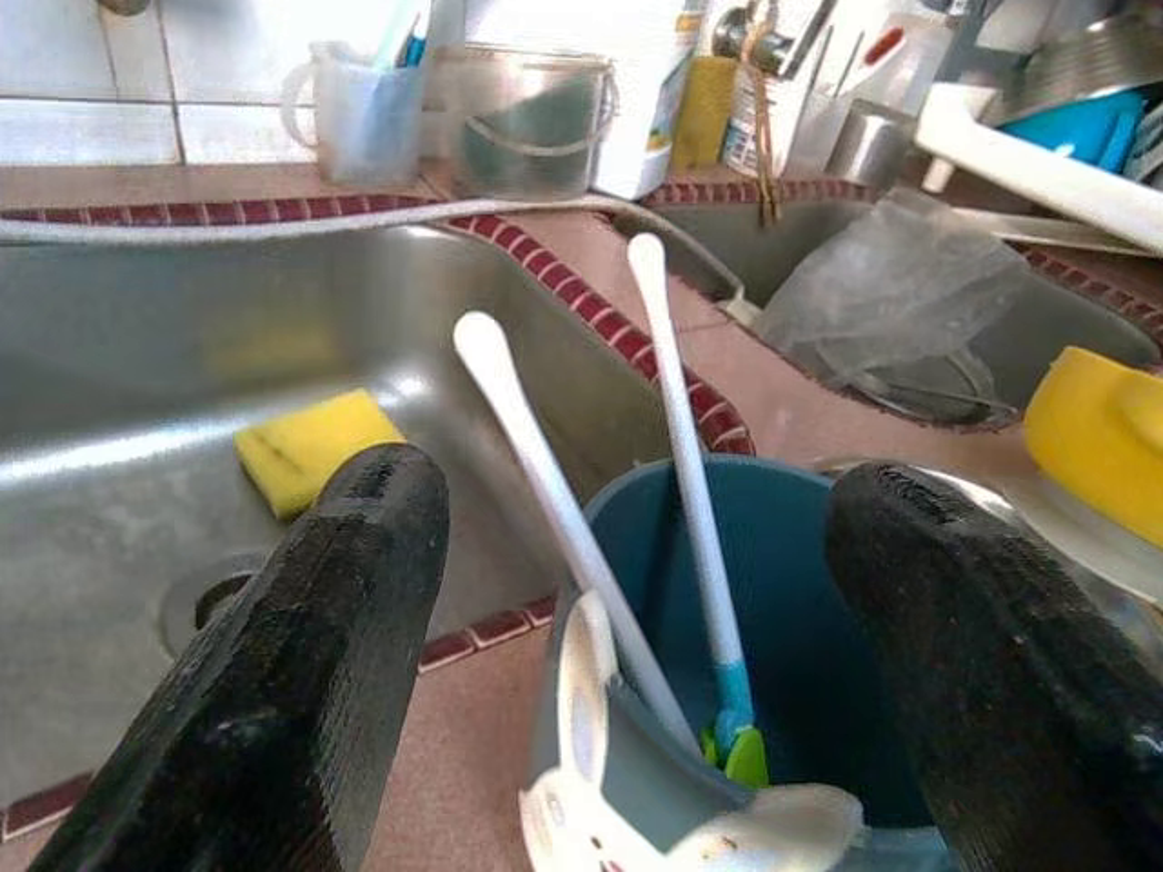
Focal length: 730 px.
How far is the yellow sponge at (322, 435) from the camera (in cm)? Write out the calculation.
Physical size ≈ 10.0 cm
Edges: (254, 483), (377, 399)
Apparent size = √((377 − 254)² + (483 − 399)²) = 149 px
Distance from the camera = focal length × physical size ÷ apparent size = 730 × 10.0 ÷ 149 = 49.0 cm
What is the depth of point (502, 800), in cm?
18.9
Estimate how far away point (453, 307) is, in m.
0.506
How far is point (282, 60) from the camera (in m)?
0.468
